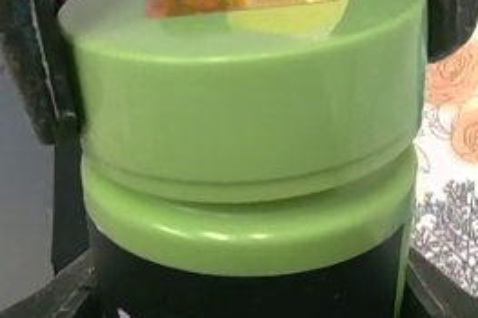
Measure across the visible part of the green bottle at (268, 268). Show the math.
Physical size ≈ 4.3 cm
Edges: (97, 268), (402, 268)
Size in pixels = 402 − 97 = 305 px
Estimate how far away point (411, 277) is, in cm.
11.8
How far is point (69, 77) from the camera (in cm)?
8.8
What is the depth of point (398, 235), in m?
0.097
